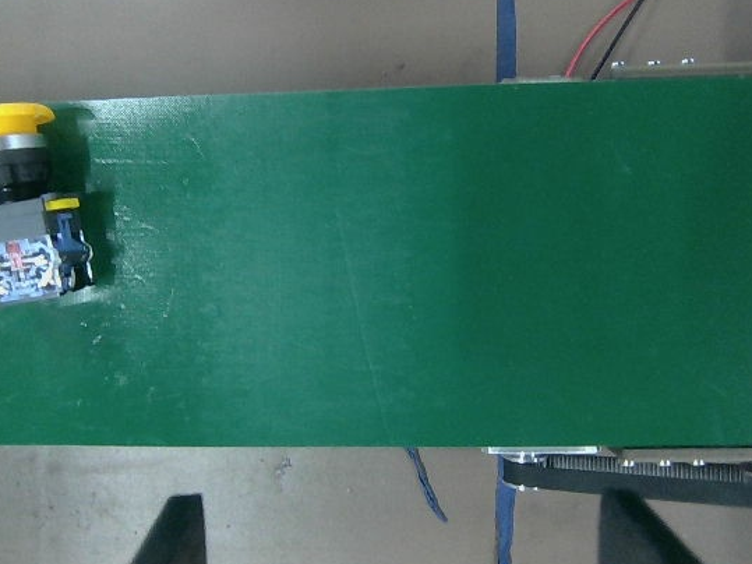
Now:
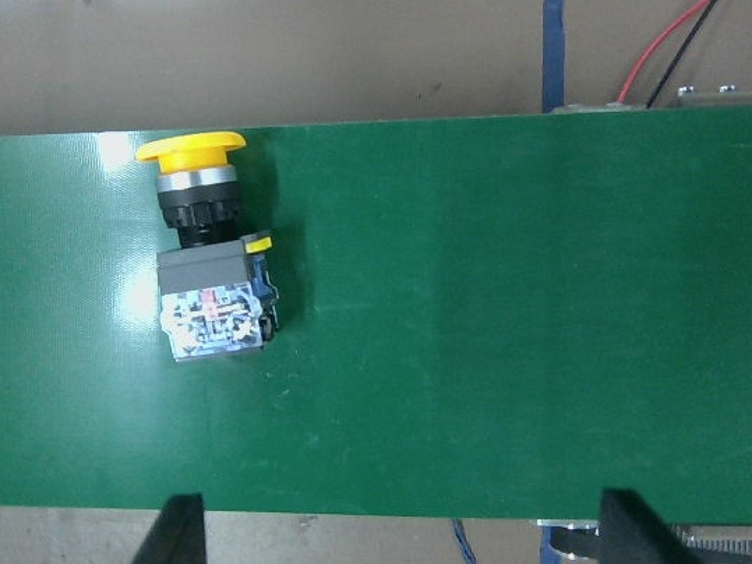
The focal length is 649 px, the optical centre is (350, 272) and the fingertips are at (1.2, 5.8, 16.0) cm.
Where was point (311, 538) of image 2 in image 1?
[286, 484]
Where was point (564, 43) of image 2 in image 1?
[516, 27]
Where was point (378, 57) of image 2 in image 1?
[347, 38]
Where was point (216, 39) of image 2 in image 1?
[197, 20]
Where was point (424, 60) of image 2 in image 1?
[389, 41]
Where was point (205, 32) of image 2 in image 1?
[186, 14]
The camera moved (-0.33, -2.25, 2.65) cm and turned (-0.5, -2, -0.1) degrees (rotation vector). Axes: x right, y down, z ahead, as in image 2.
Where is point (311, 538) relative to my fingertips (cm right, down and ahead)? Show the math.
Match in image 1: (286, 484)
Lens distortion: small
Corrected for the turn = (286, 484) rotated by (0.5, 2, 0.1) degrees = (309, 477)
Shift in y = 477 - 538 = -61 px
Pixels from centre = 477 - 272 = 205 px
Depth = (focal length · move down - pixels from centre · move ahead) / shift = (649 · (-2.25) - 205 · 2.65) / (-61) = (-1460.25 - 543.25) / (-61) = -2003.5 / (-61) = 32.8 cm
Right of the camera = (x - centre x) · depth / focal length = (311 - 350) · 32.8 / 649 = -2.0 cm
Down from the camera = (y - centre y) · depth / focal length = (538 - 272) · 32.8 / 649 = 13.4 cm
From the fingertips = (right, down, depth) - fingertips = (-2.0, 13.4, 32.8) - (1.2, 5.8, 16.0) = (-3.2, 7.6, 16.8) cm
Would closing now pinch that exact spot? no
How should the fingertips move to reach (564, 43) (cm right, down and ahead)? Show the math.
Match in image 1: (516, 27)
Lens distortion: small
Corrected for the turn = (516, 27) rotated by (0.5, 2, 0.1) degrees = (541, 18)
Shift in y = 18 - 43 = -25 px
Pixels from centre = 18 - 272 = -254 px
Depth = (focal length · move down - pixels from centre · move ahead) / shift = (649 · (-2.25) - (-254) · 2.65) / (-25) = (-1460.25 - (-673.1)) / (-25) = -787.15 / (-25) = 31.5 cm
Right of the camera = (x - centre x) · depth / focal length = (564 - 350) · 31.5 / 649 = 10.4 cm
Down from the camera = (y - centre y) · depth / focal length = (43 - 272) · 31.5 / 649 = -11.1 cm
From the fingertips = (right, down, depth) - fingertips = (10.4, -11.1, 31.5) - (1.2, 5.8, 16.0) = (9.2, -16.9, 15.5) cm
Would closing now pinch that exact spot? no
